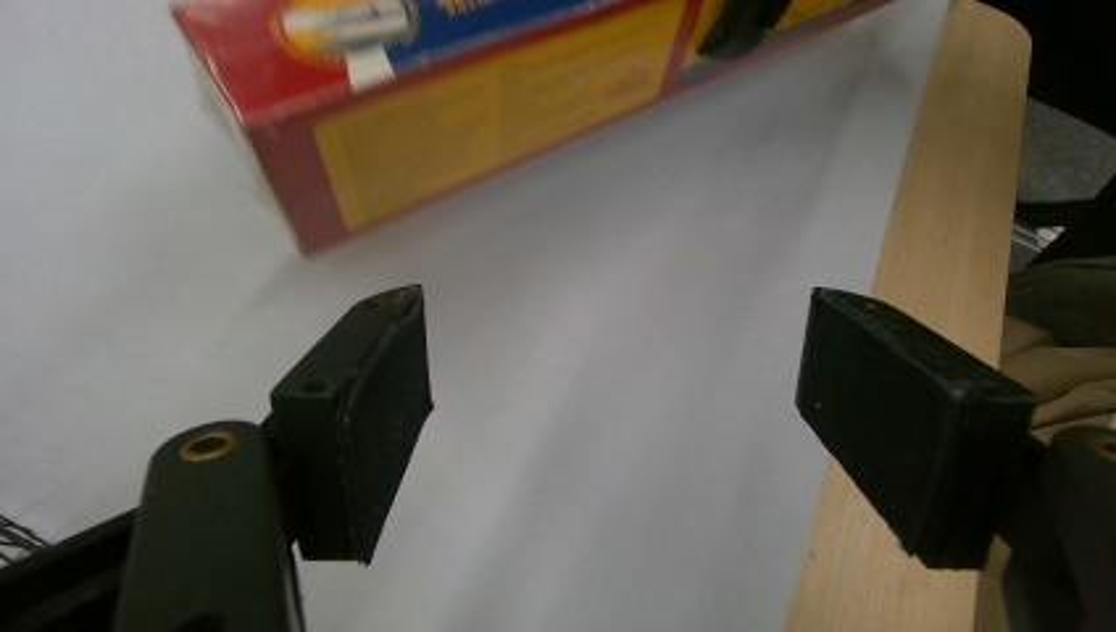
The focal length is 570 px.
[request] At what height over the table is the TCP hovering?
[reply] ~10.2 centimetres
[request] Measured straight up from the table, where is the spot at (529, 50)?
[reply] ~7.7 centimetres
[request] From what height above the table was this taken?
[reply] ~20.1 centimetres
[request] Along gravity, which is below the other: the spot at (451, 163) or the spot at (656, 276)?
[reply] The spot at (656, 276)
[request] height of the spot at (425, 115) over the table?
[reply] ~6.6 centimetres
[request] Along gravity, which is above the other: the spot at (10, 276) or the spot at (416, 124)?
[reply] The spot at (416, 124)
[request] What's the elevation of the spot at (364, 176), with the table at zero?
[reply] ~5.0 centimetres
